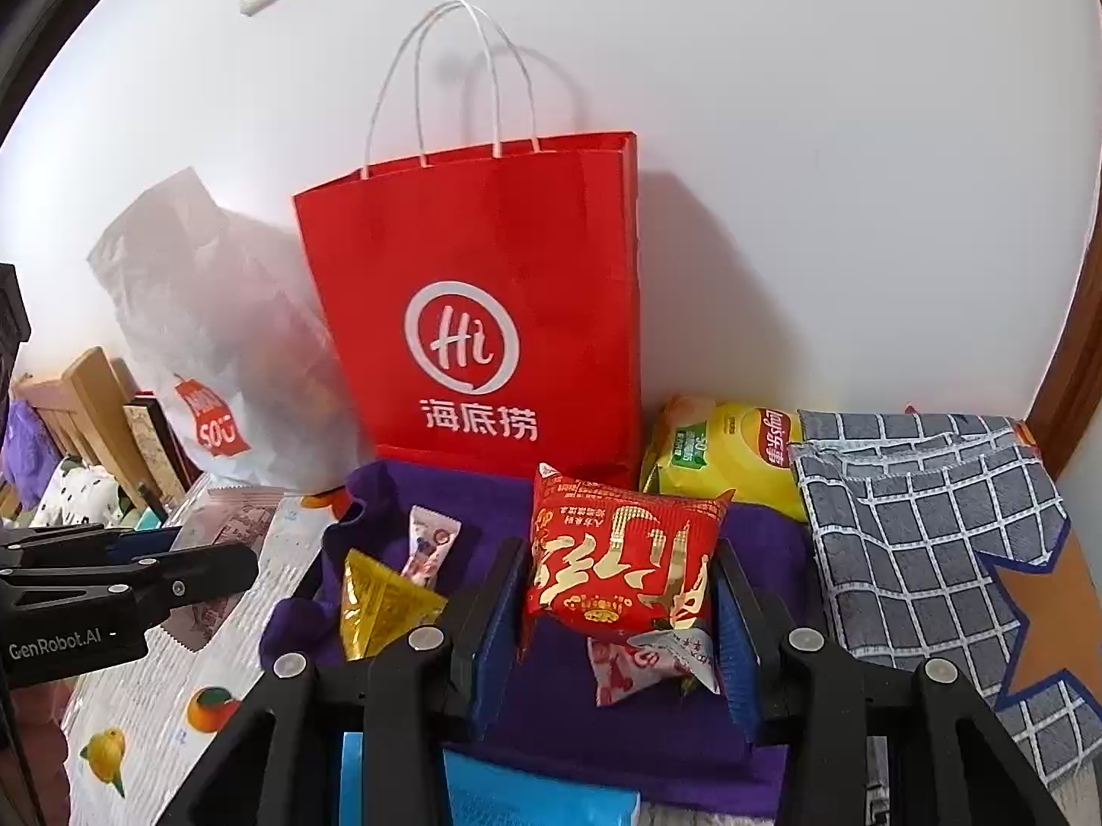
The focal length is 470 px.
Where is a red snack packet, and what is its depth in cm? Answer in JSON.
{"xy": [621, 560], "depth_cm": 9.6}
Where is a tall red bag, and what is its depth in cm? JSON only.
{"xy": [477, 285], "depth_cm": 26.3}
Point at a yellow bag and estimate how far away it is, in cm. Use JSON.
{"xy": [705, 450], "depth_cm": 36.2}
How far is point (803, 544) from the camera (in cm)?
31.3
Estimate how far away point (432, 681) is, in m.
0.067
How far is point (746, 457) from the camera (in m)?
0.361
